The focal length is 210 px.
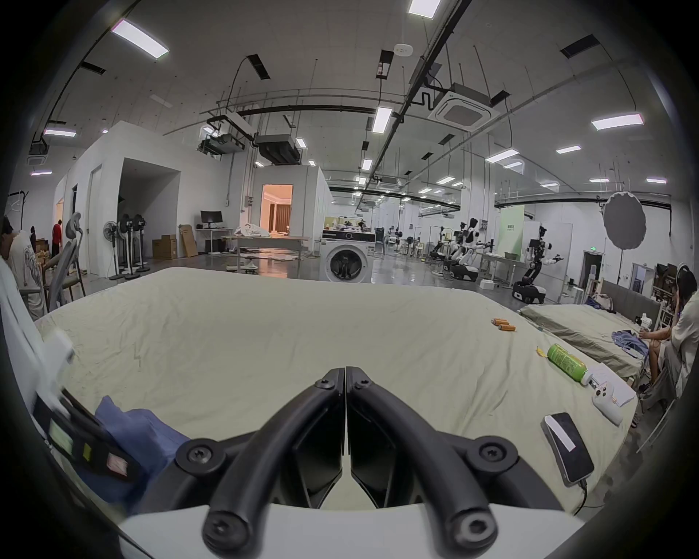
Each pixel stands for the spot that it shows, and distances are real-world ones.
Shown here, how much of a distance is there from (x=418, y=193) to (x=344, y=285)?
329.92 inches

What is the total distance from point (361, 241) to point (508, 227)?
4.763 metres

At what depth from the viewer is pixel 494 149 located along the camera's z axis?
214.71 inches

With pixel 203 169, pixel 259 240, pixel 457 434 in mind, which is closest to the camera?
pixel 457 434

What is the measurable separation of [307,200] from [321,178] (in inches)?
44.00

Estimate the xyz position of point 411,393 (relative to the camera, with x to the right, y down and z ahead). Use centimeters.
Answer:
(11.7, 21.5, 34.3)

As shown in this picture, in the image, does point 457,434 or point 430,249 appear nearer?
point 457,434

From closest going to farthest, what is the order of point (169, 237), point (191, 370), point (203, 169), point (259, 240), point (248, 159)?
1. point (191, 370)
2. point (259, 240)
3. point (169, 237)
4. point (203, 169)
5. point (248, 159)

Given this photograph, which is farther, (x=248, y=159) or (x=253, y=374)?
(x=248, y=159)

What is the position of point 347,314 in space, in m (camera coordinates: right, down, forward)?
(-0.006, 0.116, 0.679)

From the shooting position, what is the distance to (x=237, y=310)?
2.017ft

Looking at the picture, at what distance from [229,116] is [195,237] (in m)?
3.476

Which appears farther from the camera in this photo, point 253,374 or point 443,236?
point 443,236

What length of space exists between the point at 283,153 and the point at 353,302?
6354mm

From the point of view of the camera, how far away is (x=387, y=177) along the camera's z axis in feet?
25.499

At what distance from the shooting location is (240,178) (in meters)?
5.704

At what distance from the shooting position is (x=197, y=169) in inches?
169.89

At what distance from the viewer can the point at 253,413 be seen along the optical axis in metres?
0.262

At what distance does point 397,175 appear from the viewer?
324.87 inches

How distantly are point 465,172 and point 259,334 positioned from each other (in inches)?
327.27

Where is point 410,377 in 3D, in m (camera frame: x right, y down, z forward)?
(0.127, 0.203, 0.387)

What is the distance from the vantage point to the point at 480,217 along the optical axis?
240.89 inches

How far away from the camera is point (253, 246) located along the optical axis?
7.094ft
